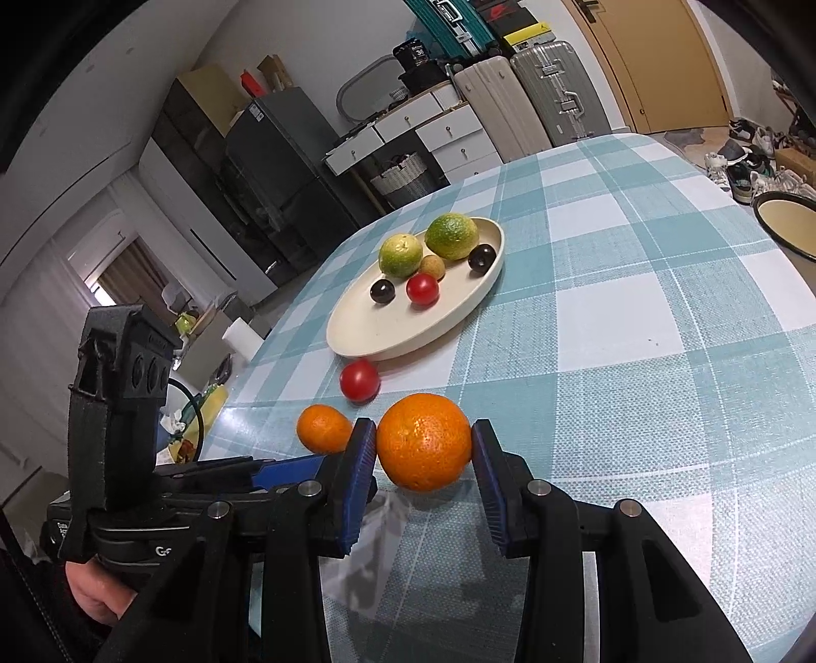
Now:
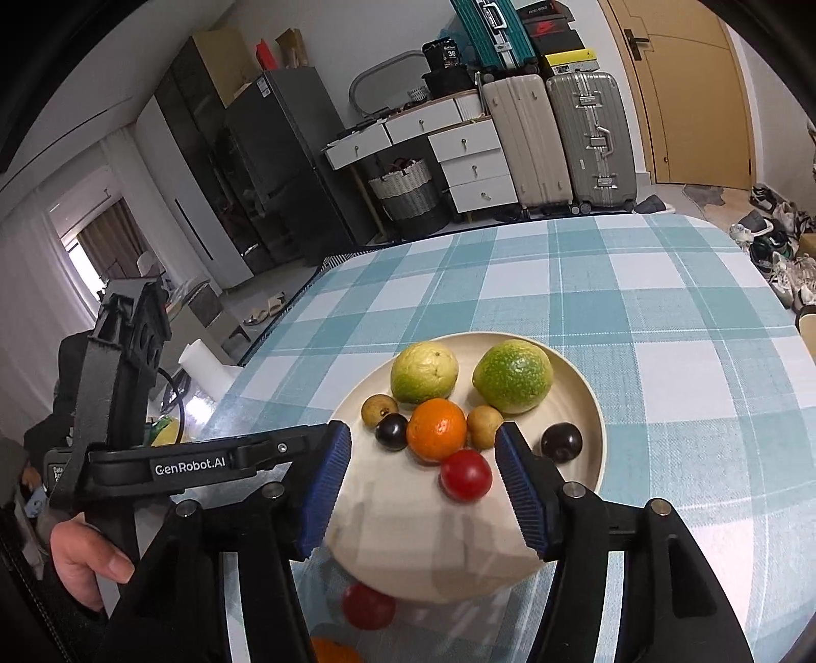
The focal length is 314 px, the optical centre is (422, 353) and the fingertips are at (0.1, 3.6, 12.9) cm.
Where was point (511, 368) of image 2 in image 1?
[442, 225]
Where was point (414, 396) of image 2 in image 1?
[392, 263]
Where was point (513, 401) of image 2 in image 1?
[445, 244]
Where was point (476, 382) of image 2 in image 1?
[426, 241]
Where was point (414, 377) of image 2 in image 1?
[391, 251]
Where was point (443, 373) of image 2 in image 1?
[409, 245]
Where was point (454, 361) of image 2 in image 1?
[416, 241]
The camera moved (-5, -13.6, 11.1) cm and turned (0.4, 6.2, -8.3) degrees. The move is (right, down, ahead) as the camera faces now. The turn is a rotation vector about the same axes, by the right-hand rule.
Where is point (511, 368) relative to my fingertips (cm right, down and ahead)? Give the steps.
In image 1: (442, 225)
Lens distortion: too large to triangulate
Estimated depth ≈ 19.1 cm
Right of the camera ≈ 5.6 cm
Down from the camera ≈ 1.0 cm
From the fingertips = (right, down, depth) - fingertips = (5.6, 1.0, 19.1) - (0.1, 3.6, 12.9) = (5.5, -2.6, 6.2) cm
Between the fingers? no
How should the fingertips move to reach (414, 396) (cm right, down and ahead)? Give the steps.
In image 1: (392, 263)
Lens distortion: small
Without the rotation = (392, 263) rotated by (-0.4, -6.2, 8.3) degrees = (371, 258)
Shift in y = 258 - 396 = -138 px
Pixels from centre = 258 - 353 = -95 px
Depth = (focal length * move down - pixels from centre * move ahead) / shift = (314 * (-13.6) - (-95) * 11.1) / (-138) = (-4270.4 - (-1054.5)) / (-138) = -3215.9 / (-138) = 23.3 cm
Right of the camera = (x - centre x) * depth / focal length = (414 - 422) * 23.3 / 314 = -0.6 cm
Down from the camera = (y - centre y) * depth / focal length = (396 - 353) * 23.3 / 314 = 3.2 cm
From the fingertips = (right, down, depth) - fingertips = (-0.6, 3.2, 23.3) - (0.1, 3.6, 12.9) = (-0.7, -0.4, 10.4) cm
Between the fingers? no
